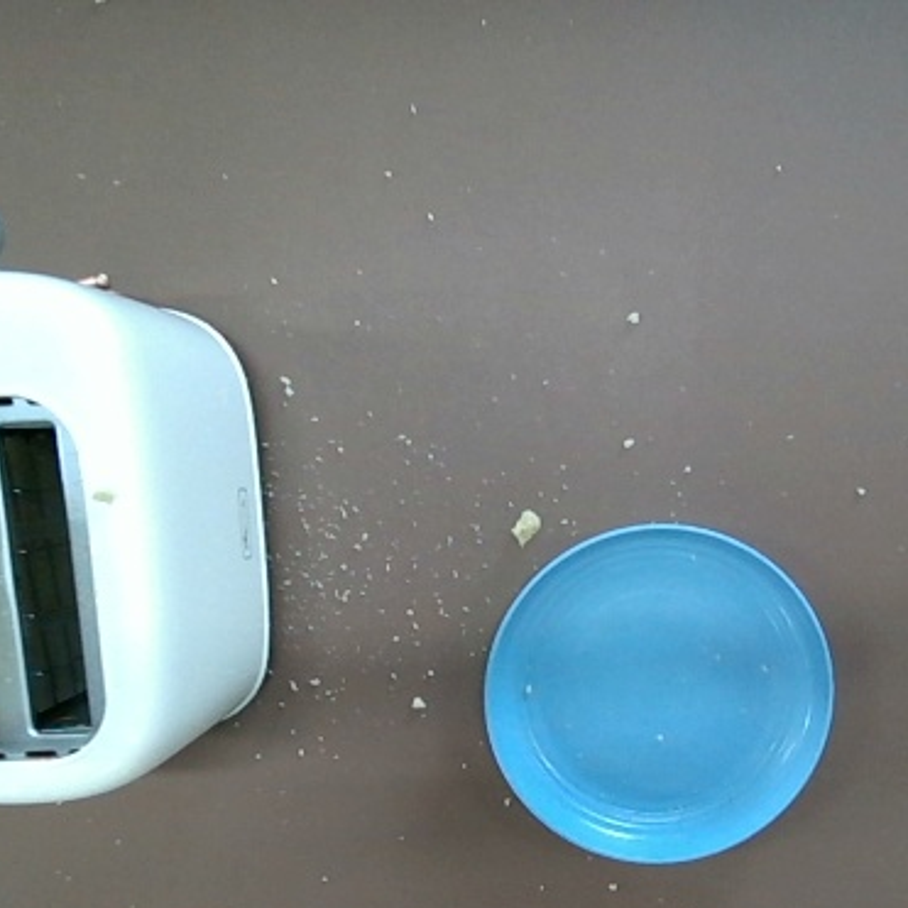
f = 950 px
For someone facing the lens head-on, which arm, right or left, would have to reach across their body to touch the toaster at (89, 414)?
Left

Would turning the camera right reduce the error in centring the toaster at (89, 414)?
No

Which way should the wrist camera pan, left or right, to push the blue plate at (662, 662) out of the image soonest?
Left

